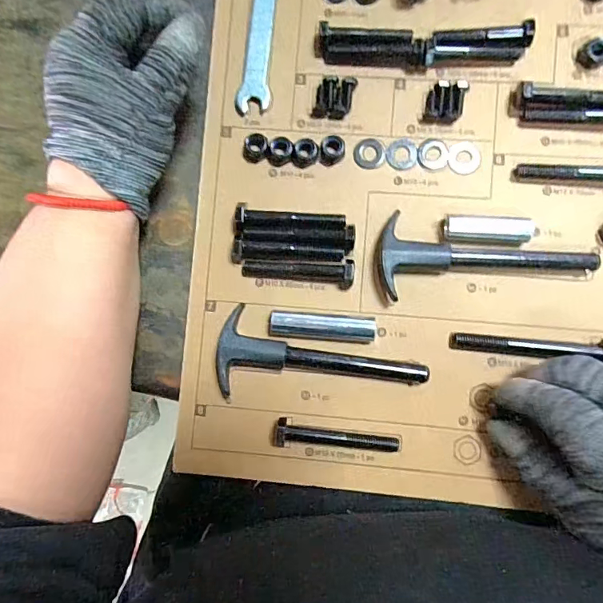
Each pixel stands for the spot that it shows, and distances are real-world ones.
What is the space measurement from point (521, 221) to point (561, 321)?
6.8 centimetres

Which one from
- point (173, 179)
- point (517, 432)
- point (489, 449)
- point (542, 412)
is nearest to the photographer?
point (542, 412)

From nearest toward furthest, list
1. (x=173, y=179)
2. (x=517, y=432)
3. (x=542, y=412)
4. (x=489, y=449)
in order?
(x=542, y=412) < (x=517, y=432) < (x=489, y=449) < (x=173, y=179)

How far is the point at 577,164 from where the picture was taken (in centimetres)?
28.2

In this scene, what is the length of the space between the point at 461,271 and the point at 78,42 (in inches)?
9.90

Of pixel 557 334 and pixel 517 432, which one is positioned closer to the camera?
pixel 517 432

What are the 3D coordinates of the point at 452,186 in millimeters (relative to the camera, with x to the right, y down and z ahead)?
(97, -74, 288)

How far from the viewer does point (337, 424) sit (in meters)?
0.284

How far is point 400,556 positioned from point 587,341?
172 millimetres

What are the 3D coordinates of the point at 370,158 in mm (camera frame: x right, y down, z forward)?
(45, -94, 293)

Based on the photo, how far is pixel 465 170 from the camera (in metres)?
0.288

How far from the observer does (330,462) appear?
0.284 meters

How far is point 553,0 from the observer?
287 millimetres

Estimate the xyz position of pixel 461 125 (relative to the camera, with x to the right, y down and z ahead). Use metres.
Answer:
(0.104, -0.114, 0.289)

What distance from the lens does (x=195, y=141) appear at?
1.003ft

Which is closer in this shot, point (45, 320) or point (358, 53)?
point (45, 320)

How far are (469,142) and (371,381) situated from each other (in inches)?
6.55

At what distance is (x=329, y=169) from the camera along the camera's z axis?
29.5 cm

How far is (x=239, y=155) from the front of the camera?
298mm

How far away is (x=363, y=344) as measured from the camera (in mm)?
287

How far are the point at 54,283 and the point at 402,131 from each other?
0.752 feet

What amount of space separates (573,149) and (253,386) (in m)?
0.254

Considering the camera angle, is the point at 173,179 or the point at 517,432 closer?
the point at 517,432
